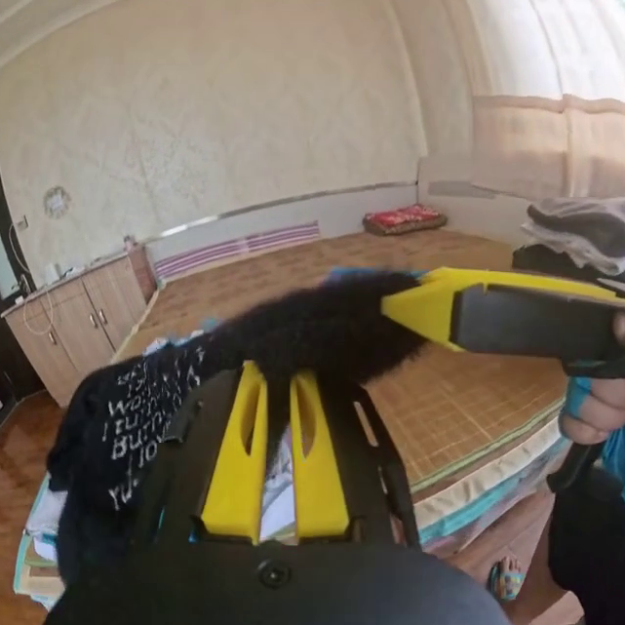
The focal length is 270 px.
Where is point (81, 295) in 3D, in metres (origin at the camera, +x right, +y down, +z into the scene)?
(-1.435, -0.161, 1.353)

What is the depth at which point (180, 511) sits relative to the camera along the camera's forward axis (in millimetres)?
51

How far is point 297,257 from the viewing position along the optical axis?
5.591 ft

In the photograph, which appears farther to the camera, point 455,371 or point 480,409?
point 455,371

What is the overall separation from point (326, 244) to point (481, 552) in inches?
73.40

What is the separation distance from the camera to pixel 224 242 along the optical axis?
1.950m

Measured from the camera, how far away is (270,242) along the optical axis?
2.022m

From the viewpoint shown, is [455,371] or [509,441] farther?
[455,371]

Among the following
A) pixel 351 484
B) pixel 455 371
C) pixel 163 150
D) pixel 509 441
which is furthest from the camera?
pixel 163 150

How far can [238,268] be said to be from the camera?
5.688ft

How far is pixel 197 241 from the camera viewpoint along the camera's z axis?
6.182 feet

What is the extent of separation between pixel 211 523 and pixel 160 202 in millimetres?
2146

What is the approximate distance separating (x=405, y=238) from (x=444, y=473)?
169.6 cm

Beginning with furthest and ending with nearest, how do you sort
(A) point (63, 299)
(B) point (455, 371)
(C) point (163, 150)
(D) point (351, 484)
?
1. (C) point (163, 150)
2. (A) point (63, 299)
3. (B) point (455, 371)
4. (D) point (351, 484)

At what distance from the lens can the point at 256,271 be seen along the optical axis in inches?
61.70

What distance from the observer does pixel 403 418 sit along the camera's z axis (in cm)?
41.8

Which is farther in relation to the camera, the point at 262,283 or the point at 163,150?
the point at 163,150

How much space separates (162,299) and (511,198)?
220.3cm

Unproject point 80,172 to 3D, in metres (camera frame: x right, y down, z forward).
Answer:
(-1.626, -1.109, 1.428)

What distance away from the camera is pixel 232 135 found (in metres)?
1.719

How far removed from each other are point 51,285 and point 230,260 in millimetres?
1267

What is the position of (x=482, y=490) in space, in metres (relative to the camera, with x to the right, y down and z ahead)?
(0.222, 0.212, 0.263)

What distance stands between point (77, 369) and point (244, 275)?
1386 mm
